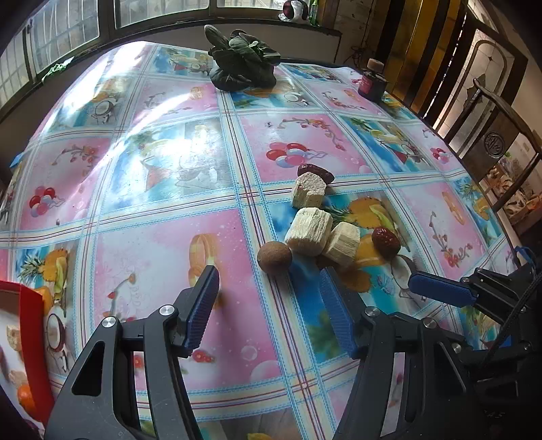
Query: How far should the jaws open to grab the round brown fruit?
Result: 0.9 in
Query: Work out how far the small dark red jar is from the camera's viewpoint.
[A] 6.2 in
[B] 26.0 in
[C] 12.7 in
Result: [C] 12.7 in
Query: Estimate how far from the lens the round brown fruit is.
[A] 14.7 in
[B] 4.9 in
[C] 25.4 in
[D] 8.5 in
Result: [B] 4.9 in
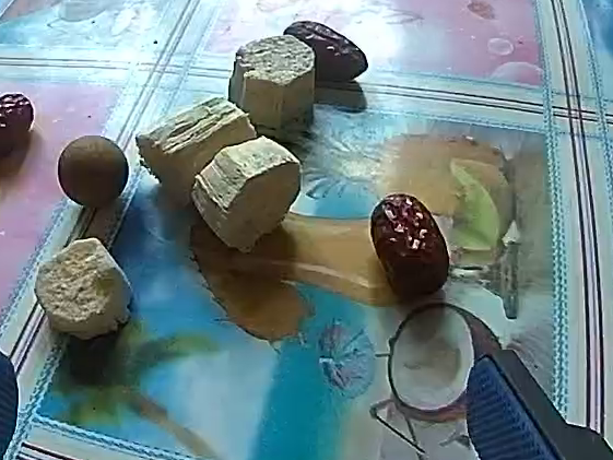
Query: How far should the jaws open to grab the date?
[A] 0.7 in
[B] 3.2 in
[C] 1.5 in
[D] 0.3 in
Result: [A] 0.7 in
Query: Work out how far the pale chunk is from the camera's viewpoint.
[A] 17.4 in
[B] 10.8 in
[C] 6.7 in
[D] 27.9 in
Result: [C] 6.7 in
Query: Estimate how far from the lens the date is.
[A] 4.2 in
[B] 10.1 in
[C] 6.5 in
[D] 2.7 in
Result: [C] 6.5 in
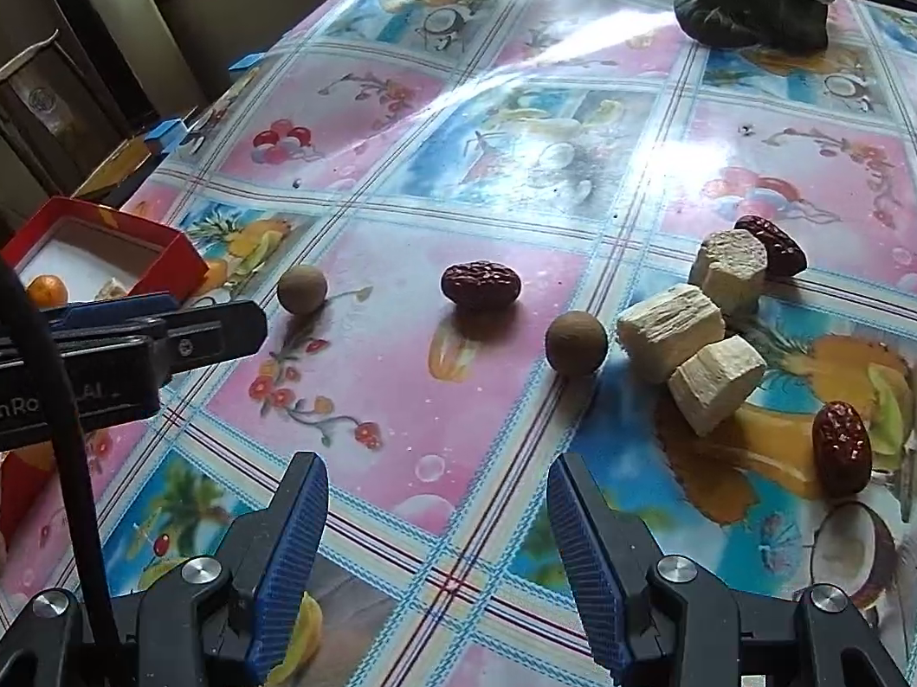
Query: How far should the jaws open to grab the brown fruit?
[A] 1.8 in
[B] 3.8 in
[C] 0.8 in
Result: [C] 0.8 in
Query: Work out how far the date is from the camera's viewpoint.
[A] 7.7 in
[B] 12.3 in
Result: [A] 7.7 in
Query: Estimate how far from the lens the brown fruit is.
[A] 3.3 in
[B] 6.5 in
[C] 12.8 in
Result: [B] 6.5 in
